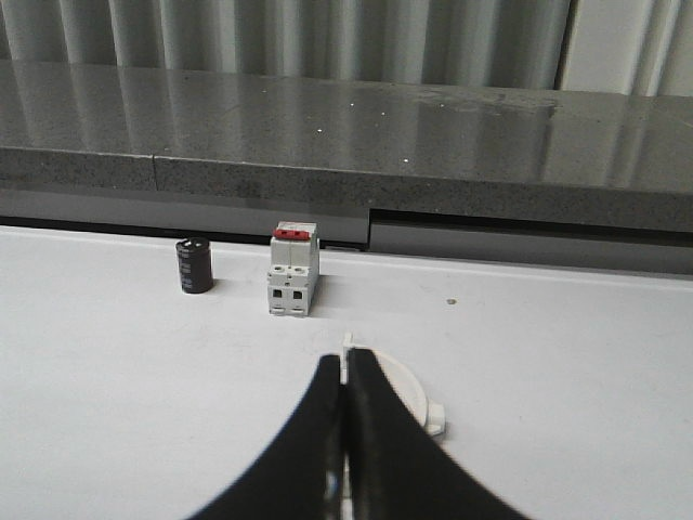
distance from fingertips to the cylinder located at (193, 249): 40 cm
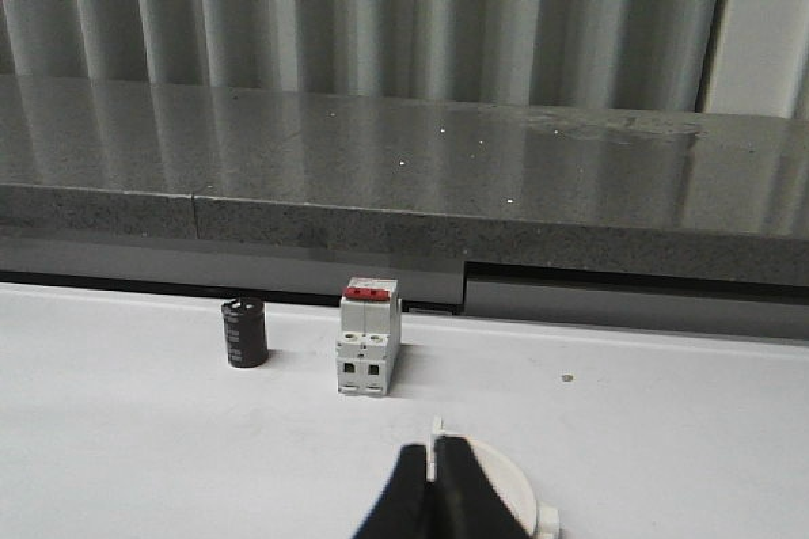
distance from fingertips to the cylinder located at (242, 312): 40 cm
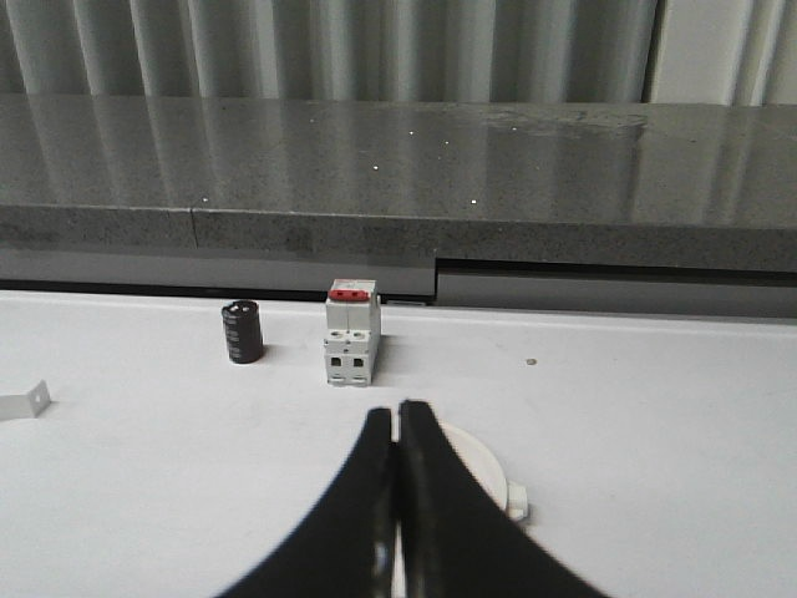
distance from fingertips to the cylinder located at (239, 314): 41 cm
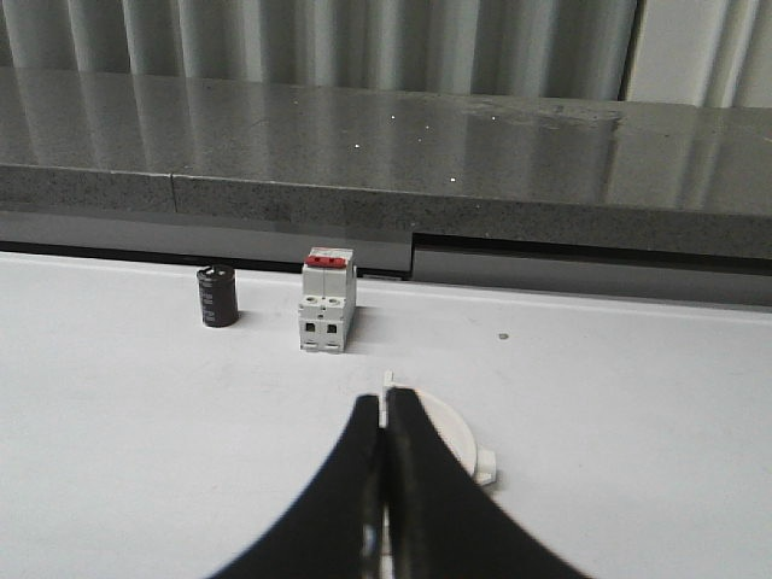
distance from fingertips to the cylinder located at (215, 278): 40 cm
